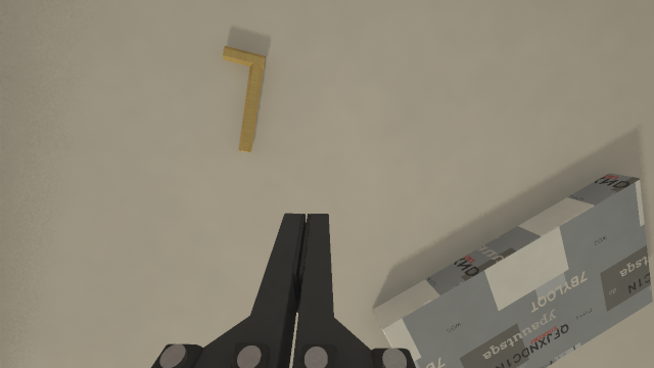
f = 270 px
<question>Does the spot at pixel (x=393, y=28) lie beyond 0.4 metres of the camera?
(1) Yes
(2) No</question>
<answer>2</answer>
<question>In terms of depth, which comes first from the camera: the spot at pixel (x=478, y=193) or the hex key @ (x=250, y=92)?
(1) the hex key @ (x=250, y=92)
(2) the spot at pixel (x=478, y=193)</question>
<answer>1</answer>
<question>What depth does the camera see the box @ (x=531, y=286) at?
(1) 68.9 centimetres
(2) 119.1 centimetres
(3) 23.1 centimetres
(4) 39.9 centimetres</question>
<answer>3</answer>
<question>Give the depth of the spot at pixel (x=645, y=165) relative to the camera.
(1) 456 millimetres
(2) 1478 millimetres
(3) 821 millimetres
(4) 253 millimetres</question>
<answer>4</answer>
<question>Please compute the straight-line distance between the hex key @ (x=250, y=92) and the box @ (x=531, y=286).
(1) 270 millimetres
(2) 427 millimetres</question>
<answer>1</answer>
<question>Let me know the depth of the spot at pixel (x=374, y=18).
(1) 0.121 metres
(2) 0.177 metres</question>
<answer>2</answer>
